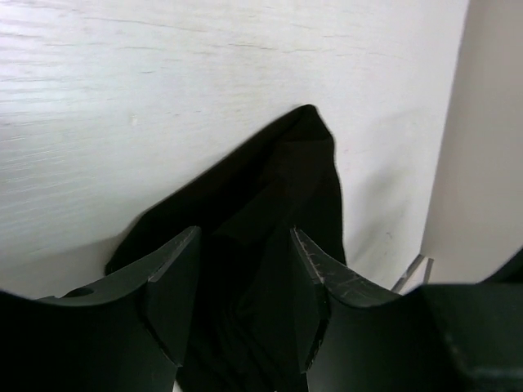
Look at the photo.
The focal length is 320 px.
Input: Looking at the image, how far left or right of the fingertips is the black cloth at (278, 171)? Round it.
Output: 0.02 meters right, approximately.
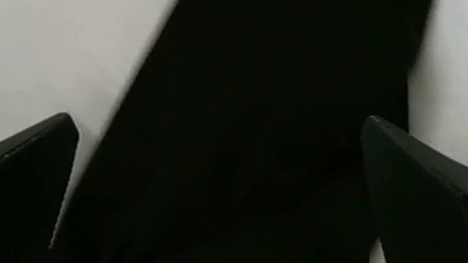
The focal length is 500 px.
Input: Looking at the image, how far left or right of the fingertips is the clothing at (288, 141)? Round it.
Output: 0.04 meters right, approximately.
